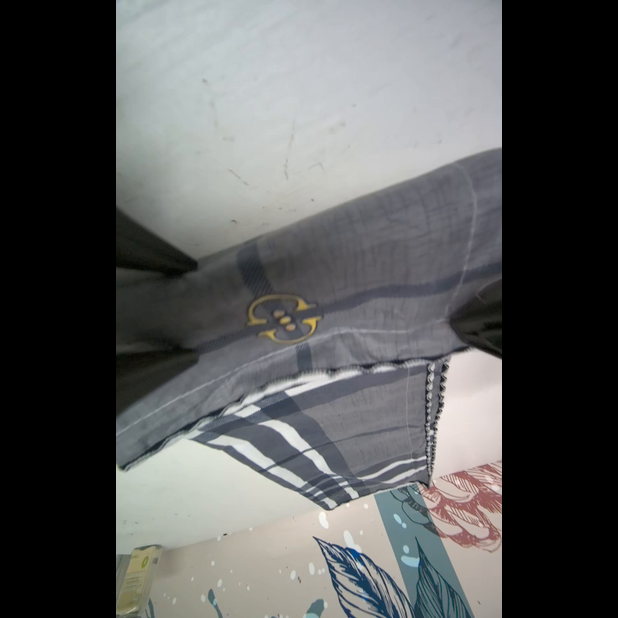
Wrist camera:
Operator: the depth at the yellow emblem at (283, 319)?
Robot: 101 mm from the camera.
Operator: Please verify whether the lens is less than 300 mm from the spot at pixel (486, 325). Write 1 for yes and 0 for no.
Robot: 1
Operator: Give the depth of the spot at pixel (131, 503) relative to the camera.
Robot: The spot at pixel (131, 503) sits about 308 mm away.
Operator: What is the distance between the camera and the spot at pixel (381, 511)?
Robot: Roughly 450 mm from the viewpoint.
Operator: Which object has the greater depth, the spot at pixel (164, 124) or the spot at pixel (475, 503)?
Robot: The spot at pixel (475, 503) lies farther out.
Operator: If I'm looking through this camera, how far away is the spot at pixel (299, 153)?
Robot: 81 mm or so.
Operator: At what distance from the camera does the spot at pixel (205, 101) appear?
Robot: It's 70 mm away.
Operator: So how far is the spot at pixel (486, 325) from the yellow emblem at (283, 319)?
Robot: About 97 mm.
